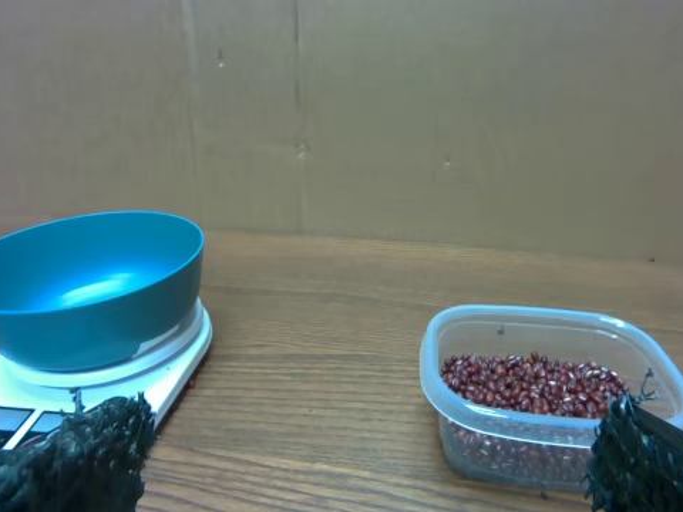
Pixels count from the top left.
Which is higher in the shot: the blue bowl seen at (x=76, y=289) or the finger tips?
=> The blue bowl seen at (x=76, y=289)
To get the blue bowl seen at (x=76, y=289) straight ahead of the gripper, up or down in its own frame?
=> Down
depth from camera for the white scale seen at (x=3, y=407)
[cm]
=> Approximately 31.1 cm
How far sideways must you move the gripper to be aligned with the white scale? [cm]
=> 25.5 cm to the left
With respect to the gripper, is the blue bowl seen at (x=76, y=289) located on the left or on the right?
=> Left
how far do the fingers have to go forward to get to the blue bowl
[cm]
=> Approximately 27.8 cm
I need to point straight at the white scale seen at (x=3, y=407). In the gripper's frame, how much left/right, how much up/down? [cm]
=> 25.5 cm to the left, 15.3 cm down
